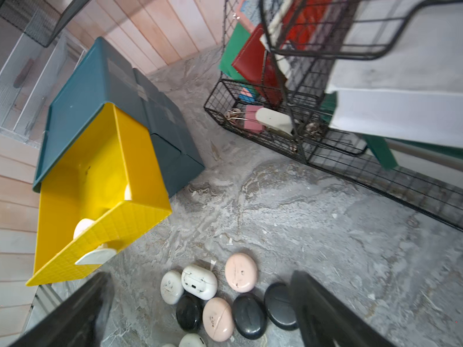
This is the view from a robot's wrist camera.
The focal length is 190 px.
The pale oval case near 217,319 sits 24.4 centimetres from the gripper's fingertips.
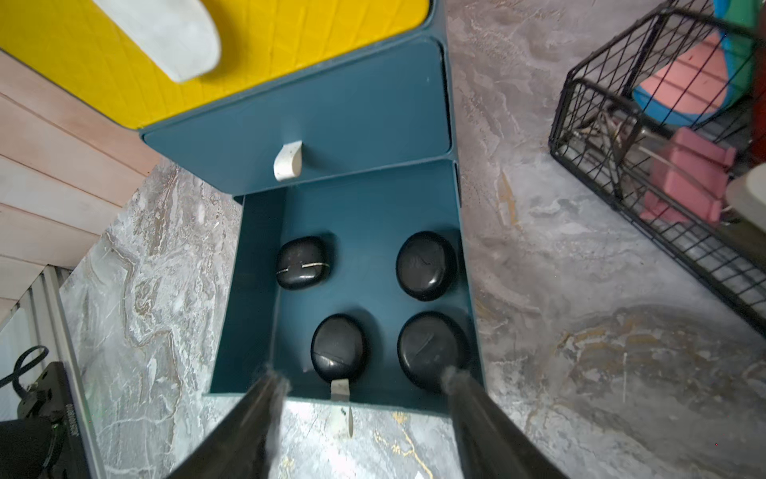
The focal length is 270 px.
The bottom drawer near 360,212 sits 17.8 centimetres from the gripper's fingertips.
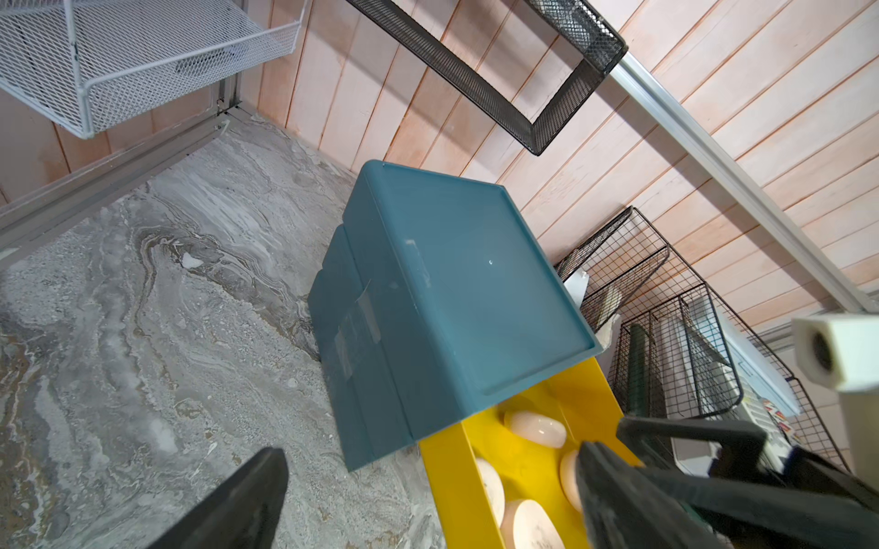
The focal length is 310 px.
The yellow drawer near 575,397 sits 26.6 centimetres from the gripper's fingertips.
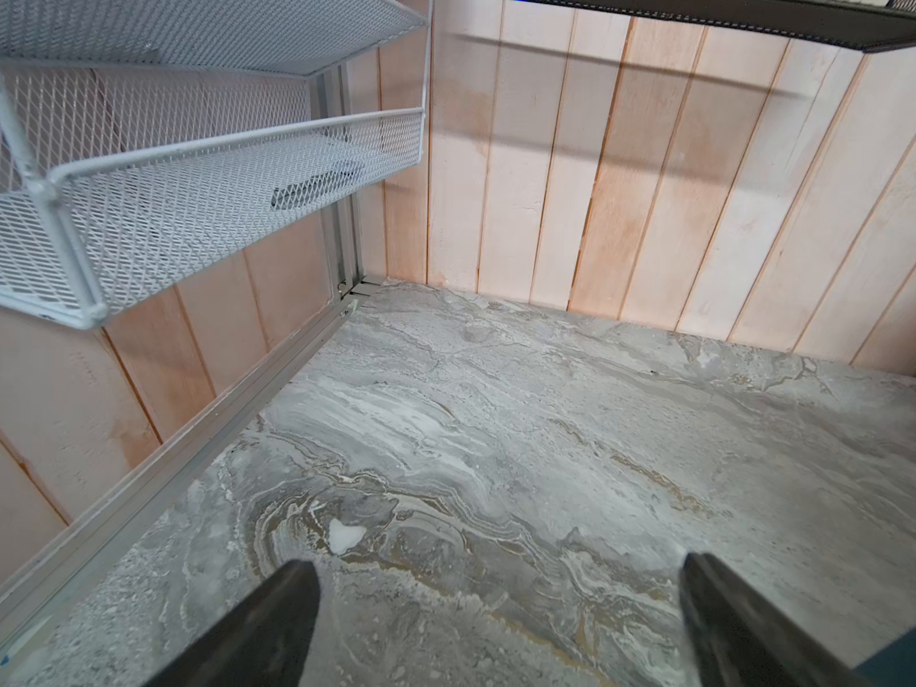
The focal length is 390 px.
The white rack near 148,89 sits 33.0 centimetres from the gripper's fingertips.
